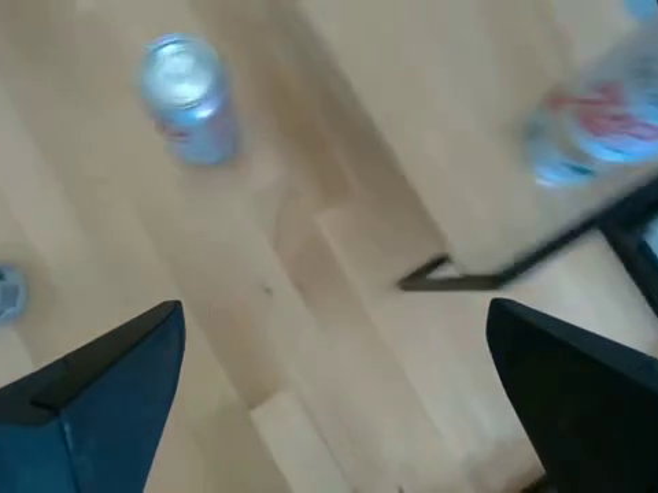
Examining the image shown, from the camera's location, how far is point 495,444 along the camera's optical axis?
0.41 m

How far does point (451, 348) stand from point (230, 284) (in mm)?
211

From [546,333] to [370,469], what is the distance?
1.170ft

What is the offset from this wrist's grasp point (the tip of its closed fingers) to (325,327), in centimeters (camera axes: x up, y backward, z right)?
(-5.5, -29.7, -0.6)

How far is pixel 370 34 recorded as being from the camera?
287 mm

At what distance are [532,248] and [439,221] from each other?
0.06 m

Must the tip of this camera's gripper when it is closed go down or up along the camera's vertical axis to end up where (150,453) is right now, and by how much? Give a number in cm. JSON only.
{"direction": "down", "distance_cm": 2.2}

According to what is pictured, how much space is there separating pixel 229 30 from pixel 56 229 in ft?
0.82

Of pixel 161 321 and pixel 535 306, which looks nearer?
pixel 161 321

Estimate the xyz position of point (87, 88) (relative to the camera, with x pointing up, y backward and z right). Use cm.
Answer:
(15.1, -40.5, -23.0)

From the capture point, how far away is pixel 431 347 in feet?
1.37

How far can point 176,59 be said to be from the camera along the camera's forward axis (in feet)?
0.95

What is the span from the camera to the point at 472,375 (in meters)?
0.42

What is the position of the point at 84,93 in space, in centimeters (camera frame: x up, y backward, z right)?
(14.5, -40.4, -23.2)

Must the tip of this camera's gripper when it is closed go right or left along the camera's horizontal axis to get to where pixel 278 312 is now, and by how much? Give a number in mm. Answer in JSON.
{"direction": "left", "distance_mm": 48}

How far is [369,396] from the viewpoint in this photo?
1.326 feet

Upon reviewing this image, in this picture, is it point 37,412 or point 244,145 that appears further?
point 244,145

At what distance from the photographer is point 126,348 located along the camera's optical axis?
7.4cm

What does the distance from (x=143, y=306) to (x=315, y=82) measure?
10.49 inches

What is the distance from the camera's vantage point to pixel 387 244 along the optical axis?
423 mm

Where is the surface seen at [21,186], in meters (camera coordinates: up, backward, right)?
(0.055, -0.387, -0.283)

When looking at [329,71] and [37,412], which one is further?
[329,71]

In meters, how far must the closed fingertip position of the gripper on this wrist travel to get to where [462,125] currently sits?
0.22

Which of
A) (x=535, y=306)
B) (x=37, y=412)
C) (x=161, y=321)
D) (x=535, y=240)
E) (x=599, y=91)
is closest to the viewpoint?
(x=37, y=412)

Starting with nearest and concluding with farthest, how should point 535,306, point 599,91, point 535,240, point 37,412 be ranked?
point 37,412, point 599,91, point 535,240, point 535,306

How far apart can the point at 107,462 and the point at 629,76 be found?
264 mm

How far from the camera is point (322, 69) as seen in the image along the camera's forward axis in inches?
17.13
